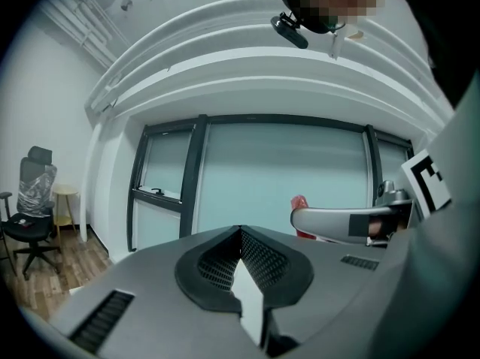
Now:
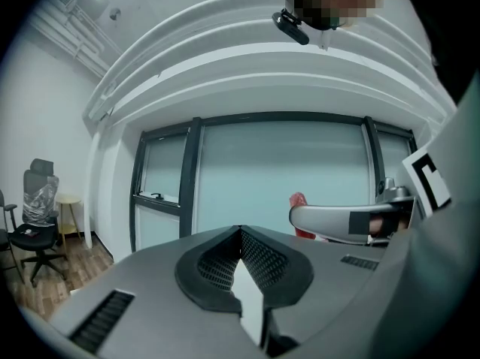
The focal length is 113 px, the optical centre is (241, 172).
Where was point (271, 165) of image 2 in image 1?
[274, 166]
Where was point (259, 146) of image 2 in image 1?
[263, 147]
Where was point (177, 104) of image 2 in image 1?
[184, 100]
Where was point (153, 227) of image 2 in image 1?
[151, 223]
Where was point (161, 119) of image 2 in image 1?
[166, 114]
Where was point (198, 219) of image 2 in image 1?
[199, 217]
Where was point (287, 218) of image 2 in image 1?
[288, 220]
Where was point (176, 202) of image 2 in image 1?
[177, 198]
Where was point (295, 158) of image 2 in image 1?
[298, 161]
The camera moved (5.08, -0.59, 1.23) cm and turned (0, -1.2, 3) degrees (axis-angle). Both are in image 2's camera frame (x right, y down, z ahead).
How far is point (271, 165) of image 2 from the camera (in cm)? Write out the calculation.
Same point in image 1: (274, 166)
Lens distortion: small
Without the rotation = (274, 166) rotated by (0, 1.2, -3) degrees = (276, 164)
Parallax in x = 276 - 271 = 5 px, too small to triangulate
Depth ≈ 88.4 cm
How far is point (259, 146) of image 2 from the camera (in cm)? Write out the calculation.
Same point in image 1: (263, 147)
Lens distortion: small
Without the rotation = (263, 147) rotated by (0, 1.2, -3) degrees = (264, 146)
Parallax in x = 264 - 259 = 5 px, too small to triangulate
Depth ≈ 93.2 cm
